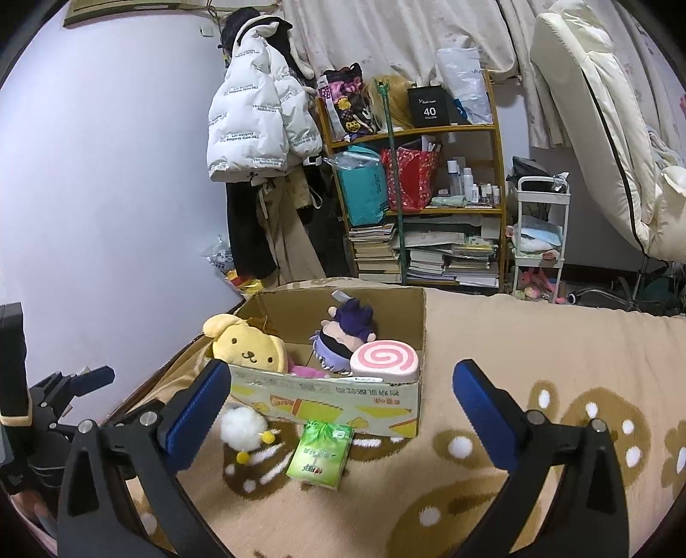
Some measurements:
How far back from the lens is the spot at pixel x=227, y=142? (in millimetres) A rough figure will do.
731 millimetres.
How far back from the lens is the spot at pixel x=340, y=497? (in millimetres) A rough figure will do.
210 millimetres.
How far back from the lens is the spot at pixel x=492, y=270? (in millimetres) A rough figure will do.
1010 millimetres.
How far back from the lens is the spot at pixel x=203, y=486? (in millimetres) A rough figure will do.
226 millimetres.
How far back from the lens is the spot at pixel x=147, y=296? (in millimetres) A rough figure will do.
966 millimetres.
How far back from the lens is the spot at pixel x=184, y=349? (in millimetres) A rough figure will do.
1139 millimetres.
How far away does the spot at pixel x=479, y=264 sit from the point where this was shot? (in millimetres) A rough figure will do.
1024 millimetres.
